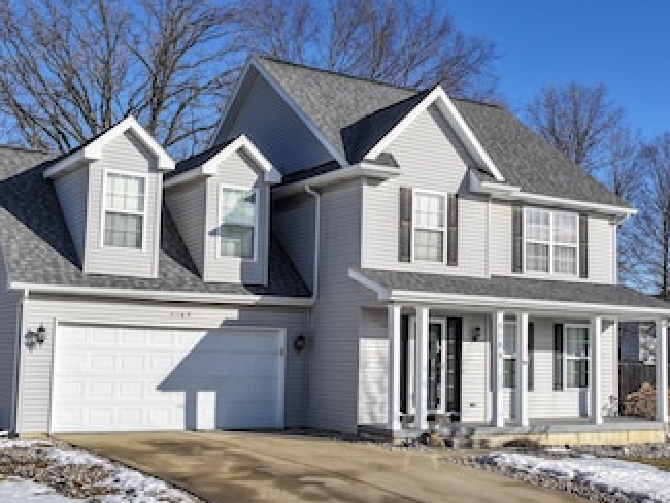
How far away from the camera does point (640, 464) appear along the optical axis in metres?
13.7

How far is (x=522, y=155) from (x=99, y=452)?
12157 millimetres

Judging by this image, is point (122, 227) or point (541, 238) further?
point (541, 238)

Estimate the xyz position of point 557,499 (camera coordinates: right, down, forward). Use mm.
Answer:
(2705, 3015, 10383)

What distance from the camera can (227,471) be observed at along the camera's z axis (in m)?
11.5

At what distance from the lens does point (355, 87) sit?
20995mm

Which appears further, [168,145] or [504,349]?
[168,145]

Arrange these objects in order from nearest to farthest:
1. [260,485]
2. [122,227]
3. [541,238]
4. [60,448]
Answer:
[260,485], [60,448], [122,227], [541,238]

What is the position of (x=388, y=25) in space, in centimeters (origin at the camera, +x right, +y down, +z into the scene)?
(223, -934, 3599)

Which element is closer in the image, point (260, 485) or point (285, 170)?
point (260, 485)

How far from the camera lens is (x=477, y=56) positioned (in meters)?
37.0

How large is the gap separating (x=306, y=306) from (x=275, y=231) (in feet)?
8.43

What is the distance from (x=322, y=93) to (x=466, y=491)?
457 inches

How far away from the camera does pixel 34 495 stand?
9.83 meters

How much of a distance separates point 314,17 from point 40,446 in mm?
26383

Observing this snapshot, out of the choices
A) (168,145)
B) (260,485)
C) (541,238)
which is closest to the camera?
(260,485)

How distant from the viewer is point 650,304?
18.8 metres

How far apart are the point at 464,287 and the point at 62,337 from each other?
24.6 ft

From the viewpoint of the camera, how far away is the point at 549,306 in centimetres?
1684

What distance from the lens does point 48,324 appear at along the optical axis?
49.6ft

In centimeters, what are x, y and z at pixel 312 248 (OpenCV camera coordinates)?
(-47, -6, 1813)

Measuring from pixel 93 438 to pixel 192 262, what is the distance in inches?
161

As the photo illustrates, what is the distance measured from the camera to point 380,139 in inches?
676
